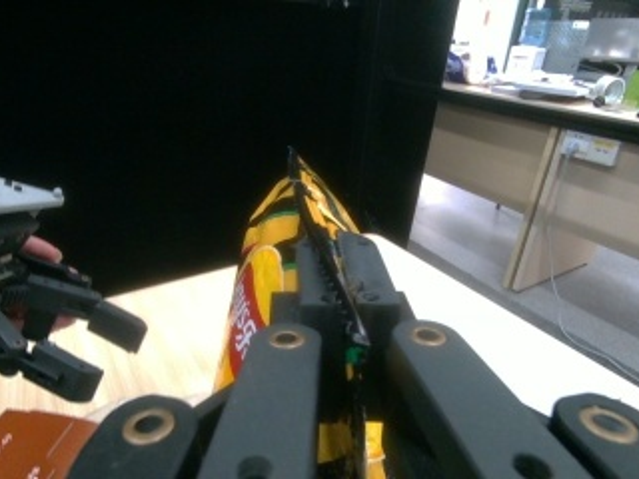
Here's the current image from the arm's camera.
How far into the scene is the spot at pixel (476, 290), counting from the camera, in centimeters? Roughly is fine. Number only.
185
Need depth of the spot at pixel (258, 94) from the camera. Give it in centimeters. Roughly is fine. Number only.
137
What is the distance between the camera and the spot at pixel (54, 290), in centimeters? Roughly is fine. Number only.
28
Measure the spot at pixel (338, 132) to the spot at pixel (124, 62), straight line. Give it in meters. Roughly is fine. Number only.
0.75
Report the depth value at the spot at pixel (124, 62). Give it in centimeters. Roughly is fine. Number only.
113
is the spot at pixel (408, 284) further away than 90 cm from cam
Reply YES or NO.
NO.
